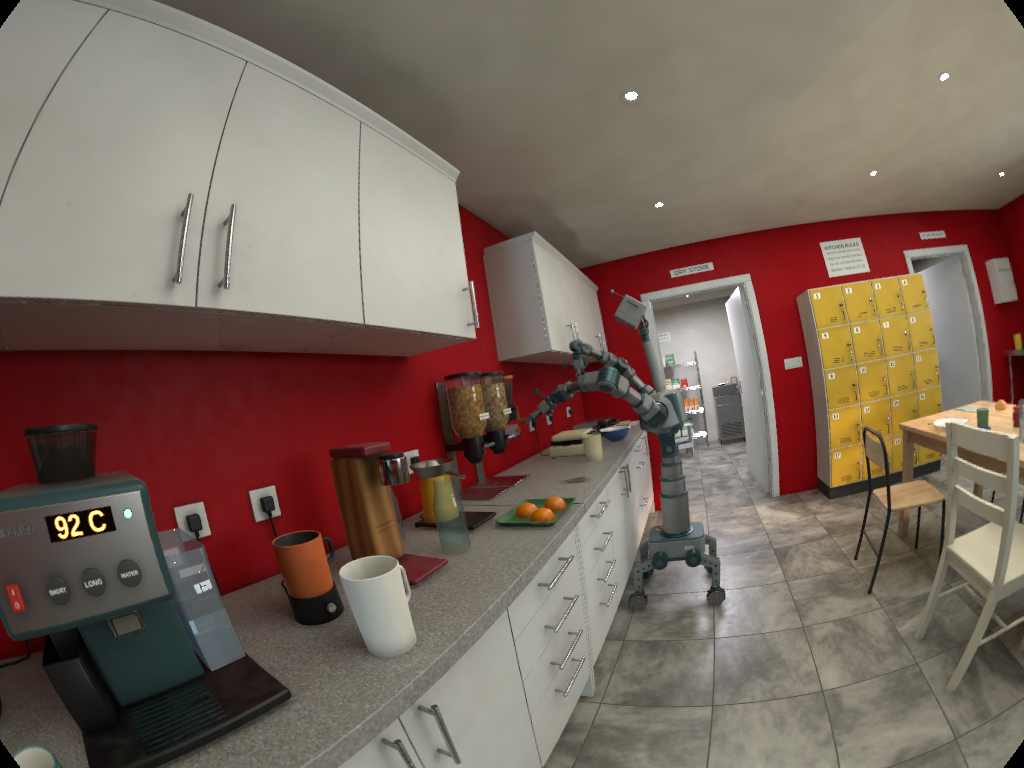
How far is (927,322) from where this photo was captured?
5.783ft

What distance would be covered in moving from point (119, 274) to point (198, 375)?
16.94 inches

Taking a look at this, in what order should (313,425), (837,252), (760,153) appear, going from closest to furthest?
(313,425), (760,153), (837,252)

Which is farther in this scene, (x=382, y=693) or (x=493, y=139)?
(x=493, y=139)

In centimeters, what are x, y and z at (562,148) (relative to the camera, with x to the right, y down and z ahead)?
(24.8, -115.8, 158.8)

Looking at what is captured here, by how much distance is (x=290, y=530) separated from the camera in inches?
34.23

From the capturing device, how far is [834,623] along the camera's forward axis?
3.376ft

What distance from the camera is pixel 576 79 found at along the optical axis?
1106 millimetres

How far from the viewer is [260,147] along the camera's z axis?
0.579 metres

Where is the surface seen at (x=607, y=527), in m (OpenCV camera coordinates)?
(0.435, 0.654, 1.591)

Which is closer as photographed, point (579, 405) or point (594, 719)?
point (594, 719)

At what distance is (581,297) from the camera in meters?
2.871

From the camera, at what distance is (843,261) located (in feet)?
7.862

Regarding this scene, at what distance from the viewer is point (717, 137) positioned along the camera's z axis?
146.6 centimetres

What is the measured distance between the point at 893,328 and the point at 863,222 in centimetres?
114.2

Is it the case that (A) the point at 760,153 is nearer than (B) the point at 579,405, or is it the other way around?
(A) the point at 760,153

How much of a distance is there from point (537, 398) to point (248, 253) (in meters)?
2.168

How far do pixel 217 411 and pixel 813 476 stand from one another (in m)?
4.063

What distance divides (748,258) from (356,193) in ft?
10.891

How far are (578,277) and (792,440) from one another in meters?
2.433

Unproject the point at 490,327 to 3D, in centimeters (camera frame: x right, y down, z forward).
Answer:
(-12.3, -32.4, 213.8)

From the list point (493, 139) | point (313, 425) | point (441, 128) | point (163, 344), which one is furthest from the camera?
point (493, 139)

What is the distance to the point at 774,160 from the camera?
1616 millimetres
